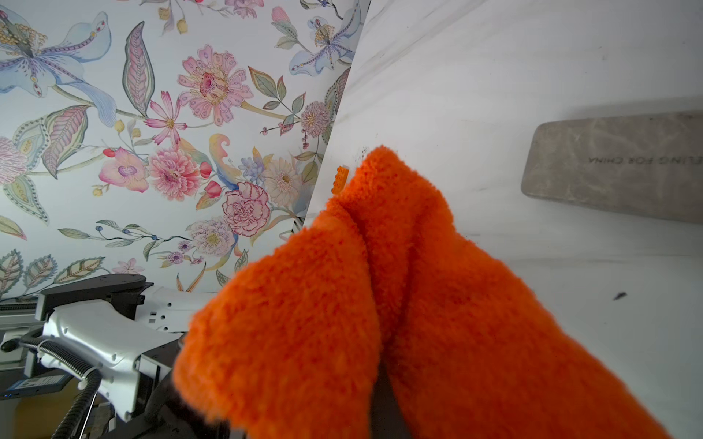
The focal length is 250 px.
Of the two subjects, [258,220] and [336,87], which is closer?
[336,87]

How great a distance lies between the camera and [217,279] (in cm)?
76.0

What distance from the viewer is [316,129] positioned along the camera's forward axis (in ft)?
2.361

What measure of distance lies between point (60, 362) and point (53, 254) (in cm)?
46.0

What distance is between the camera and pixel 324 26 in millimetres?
625

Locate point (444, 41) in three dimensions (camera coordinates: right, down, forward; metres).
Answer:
(0.158, -0.246, 0.383)

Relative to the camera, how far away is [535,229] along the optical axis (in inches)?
9.91

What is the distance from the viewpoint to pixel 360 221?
0.087 metres

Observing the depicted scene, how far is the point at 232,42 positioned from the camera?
1.812 feet

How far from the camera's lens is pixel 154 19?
1.581 feet

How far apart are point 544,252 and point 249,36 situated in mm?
666

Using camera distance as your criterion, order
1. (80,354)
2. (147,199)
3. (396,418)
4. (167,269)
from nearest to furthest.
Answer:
(396,418), (80,354), (147,199), (167,269)

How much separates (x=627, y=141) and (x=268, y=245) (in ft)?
2.550

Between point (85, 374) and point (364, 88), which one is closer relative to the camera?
point (85, 374)

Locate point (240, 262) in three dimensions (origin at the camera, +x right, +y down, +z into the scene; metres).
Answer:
(-0.326, 0.153, 0.774)

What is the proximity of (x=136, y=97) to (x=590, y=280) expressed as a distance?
2.525 ft

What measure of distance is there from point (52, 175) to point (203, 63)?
0.374 meters

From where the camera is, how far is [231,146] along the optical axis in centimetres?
63.4

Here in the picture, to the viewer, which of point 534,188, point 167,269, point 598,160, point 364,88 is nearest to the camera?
point 598,160

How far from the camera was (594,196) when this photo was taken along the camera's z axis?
195mm

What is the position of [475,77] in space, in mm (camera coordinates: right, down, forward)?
(178, -167, 330)

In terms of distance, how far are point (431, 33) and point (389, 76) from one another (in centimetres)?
10.0
